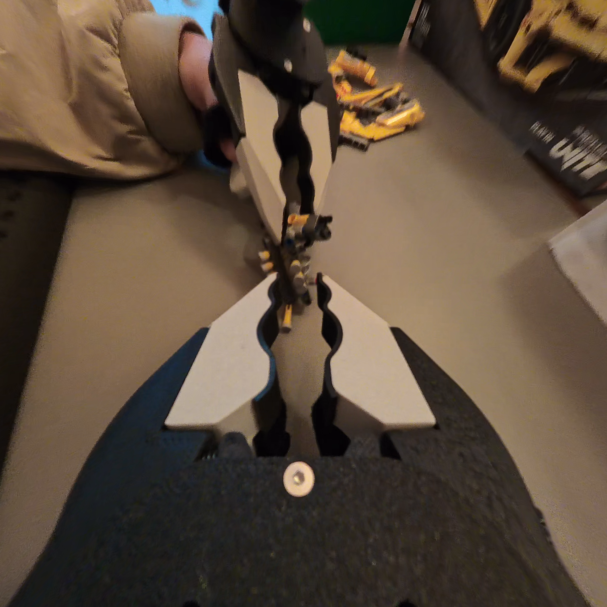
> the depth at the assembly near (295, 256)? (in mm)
177 millimetres
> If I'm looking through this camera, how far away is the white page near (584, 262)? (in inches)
9 inches
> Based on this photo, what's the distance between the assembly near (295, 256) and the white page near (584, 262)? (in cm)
25 centimetres
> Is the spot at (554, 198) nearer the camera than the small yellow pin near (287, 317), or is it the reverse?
the small yellow pin near (287, 317)
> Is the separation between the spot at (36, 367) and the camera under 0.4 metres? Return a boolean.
true
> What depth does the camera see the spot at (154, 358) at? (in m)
0.18 metres
